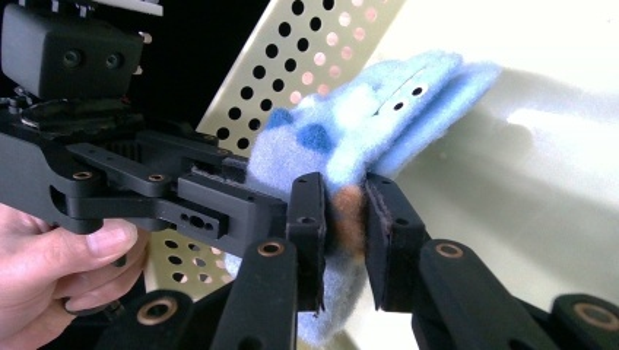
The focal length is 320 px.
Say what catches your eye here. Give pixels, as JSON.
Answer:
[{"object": "glove", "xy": [380, 124]}]

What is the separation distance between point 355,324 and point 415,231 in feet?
0.435

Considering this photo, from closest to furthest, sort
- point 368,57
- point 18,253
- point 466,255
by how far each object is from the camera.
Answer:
point 466,255 < point 18,253 < point 368,57

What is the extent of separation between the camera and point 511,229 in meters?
0.138

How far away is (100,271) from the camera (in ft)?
0.521

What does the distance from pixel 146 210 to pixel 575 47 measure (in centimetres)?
19.4

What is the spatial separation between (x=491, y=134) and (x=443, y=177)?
1.21 inches

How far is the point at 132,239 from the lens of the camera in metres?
0.127

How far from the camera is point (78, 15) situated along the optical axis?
0.469 feet

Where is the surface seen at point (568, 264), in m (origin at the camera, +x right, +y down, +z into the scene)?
(0.100, 0.034, 0.121)

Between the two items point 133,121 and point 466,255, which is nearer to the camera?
point 466,255

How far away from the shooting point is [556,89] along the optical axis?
0.466 ft

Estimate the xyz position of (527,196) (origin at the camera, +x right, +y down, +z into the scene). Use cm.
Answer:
(9.6, 0.9, 13.8)

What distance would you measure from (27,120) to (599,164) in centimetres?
22.7

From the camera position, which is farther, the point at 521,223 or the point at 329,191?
the point at 521,223

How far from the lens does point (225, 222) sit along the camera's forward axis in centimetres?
11.2

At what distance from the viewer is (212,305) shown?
55mm

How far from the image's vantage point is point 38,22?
11.7 cm
